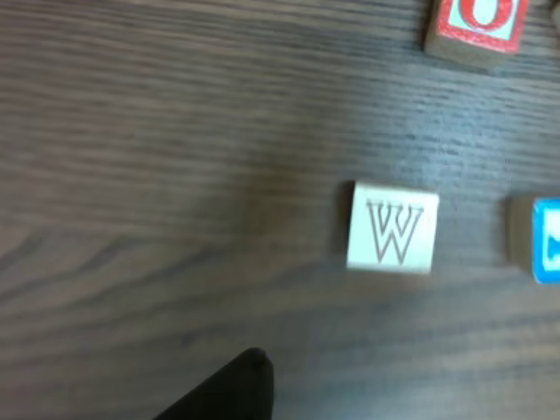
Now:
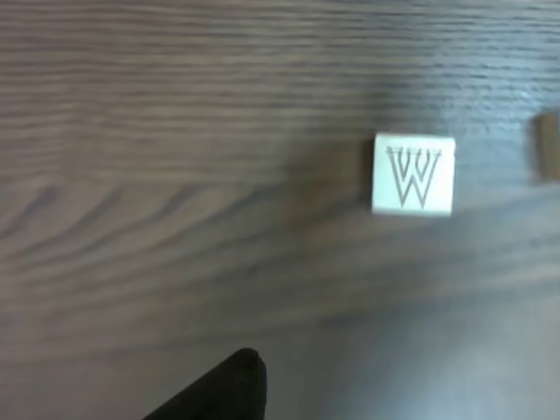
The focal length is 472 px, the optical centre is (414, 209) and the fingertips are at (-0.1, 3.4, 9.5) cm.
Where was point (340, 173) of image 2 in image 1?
[297, 239]
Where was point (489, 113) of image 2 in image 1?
[458, 191]
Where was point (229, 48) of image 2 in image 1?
[188, 95]
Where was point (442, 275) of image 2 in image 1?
[395, 353]
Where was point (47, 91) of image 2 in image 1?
out of view
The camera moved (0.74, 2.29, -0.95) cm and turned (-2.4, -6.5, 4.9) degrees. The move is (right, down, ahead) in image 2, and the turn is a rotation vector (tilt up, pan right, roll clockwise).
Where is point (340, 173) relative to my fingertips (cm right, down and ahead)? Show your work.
Match in image 1: (297, 239)
Lens distortion: small
Without the rotation = (297, 239) rotated by (2.4, 6.5, -4.9) degrees = (355, 226)
Shift in y = 226 − 173 = 53 px
Pixels from centre = 226 − 209 = 17 px
Depth = (focal length × move down − pixels from centre × move ahead) / shift = (472 × 2.29 − 17 × (-0.95)) / 53 = (1080.88 − (-16.15)) / 53 = 1097.03 / 53 = 20.7 cm
Right of the camera = (x − centre x) × depth / focal length = (340 − 414) × 20.7 / 472 = -3.2 cm
Down from the camera = (y − centre y) × depth / focal length = (173 − 209) × 20.7 / 472 = -1.6 cm
Offset = (right, down, depth) − fingertips = (-3.2, -1.6, 20.7) − (-0.1, 3.4, 9.5) = (-3.1, -5.0, 11.2) cm
Between the fingers? no
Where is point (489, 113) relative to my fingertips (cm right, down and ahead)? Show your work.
Match in image 1: (458, 191)
Lens distortion: small
Without the rotation = (458, 191) rotated by (2.4, 6.5, -4.9) degrees = (510, 165)
Shift in y = 165 − 113 = 52 px
Pixels from centre = 165 − 209 = -44 px
Depth = (focal length × move down − pixels from centre × move ahead) / shift = (472 × 2.29 − (-44) × (-0.95)) / 52 = (1080.88 − 41.8) / 52 = 1039.08 / 52 = 20.0 cm
Right of the camera = (x − centre x) × depth / focal length = (489 − 414) × 20.0 / 472 = 3.2 cm
Down from the camera = (y − centre y) × depth / focal length = (113 − 209) × 20.0 / 472 = -4.1 cm
Offset = (right, down, depth) − fingertips = (3.2, -4.1, 20.0) − (-0.1, 3.4, 9.5) = (3.3, -7.5, 10.5) cm
Between the fingers? no
